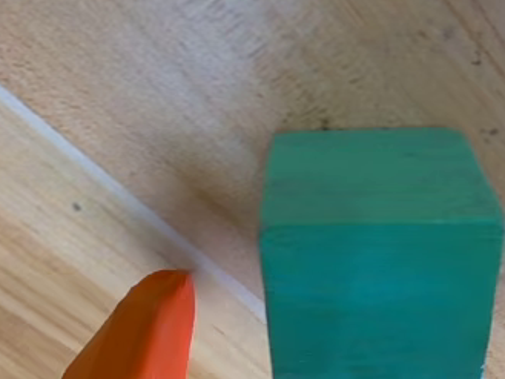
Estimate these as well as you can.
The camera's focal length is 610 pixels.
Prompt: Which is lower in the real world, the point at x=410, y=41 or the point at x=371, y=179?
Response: the point at x=410, y=41

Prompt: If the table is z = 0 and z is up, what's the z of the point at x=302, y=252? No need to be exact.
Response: 0.04 meters

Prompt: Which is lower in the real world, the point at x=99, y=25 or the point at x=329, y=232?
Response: the point at x=99, y=25

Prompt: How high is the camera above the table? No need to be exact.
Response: 0.12 meters

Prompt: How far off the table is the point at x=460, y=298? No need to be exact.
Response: 0.04 meters

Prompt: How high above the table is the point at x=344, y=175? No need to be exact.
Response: 0.02 meters

